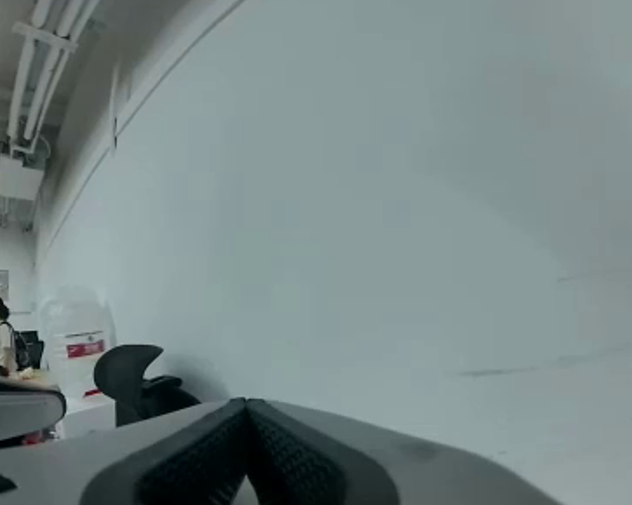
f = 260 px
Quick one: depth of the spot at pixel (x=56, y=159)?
198.4cm or so.
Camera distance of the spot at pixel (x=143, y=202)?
Looks like 82.0cm.
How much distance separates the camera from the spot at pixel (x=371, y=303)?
The camera is 43.0cm from the spot at pixel (x=371, y=303).
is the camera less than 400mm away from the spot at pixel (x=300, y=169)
No
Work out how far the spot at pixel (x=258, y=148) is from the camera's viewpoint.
Approximately 56.4cm.
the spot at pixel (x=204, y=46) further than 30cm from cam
Yes
